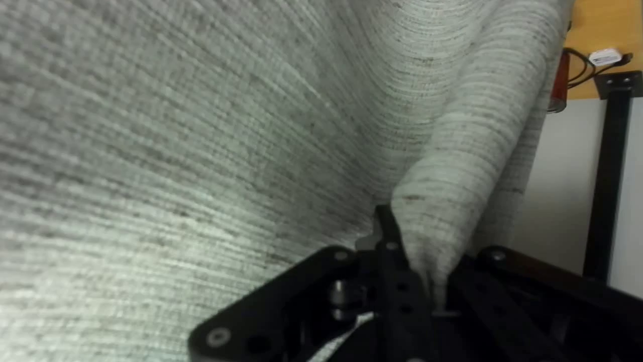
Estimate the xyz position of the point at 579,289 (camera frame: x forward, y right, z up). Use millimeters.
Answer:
(102, 71, -30)

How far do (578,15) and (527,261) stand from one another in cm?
103.7

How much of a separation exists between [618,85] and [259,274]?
4.409ft

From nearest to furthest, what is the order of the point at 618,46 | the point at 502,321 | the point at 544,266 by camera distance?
the point at 502,321, the point at 544,266, the point at 618,46

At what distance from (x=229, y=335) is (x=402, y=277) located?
0.155 ft

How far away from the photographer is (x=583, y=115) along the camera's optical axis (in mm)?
1204

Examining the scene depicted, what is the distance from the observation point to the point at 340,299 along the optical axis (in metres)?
0.12

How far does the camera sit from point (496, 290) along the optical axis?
9.6 cm

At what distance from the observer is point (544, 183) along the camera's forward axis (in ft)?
3.98

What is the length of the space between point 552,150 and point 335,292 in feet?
4.47

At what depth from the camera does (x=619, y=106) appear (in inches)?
44.03

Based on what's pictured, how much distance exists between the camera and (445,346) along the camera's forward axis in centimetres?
8.4

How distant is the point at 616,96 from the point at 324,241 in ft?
4.43

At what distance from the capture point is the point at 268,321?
0.09 meters

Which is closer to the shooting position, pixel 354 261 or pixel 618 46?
pixel 354 261

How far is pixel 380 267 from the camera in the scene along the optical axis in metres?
0.11

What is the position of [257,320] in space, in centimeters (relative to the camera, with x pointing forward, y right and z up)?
(9.1, -1.7, -3.4)

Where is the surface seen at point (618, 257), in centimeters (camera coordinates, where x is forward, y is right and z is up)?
(102.1, 81.3, -20.7)

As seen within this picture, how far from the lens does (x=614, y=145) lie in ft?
3.59

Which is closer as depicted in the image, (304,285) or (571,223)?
(304,285)

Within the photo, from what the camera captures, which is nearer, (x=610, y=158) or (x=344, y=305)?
(x=344, y=305)

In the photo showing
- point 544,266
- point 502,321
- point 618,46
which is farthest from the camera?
point 618,46
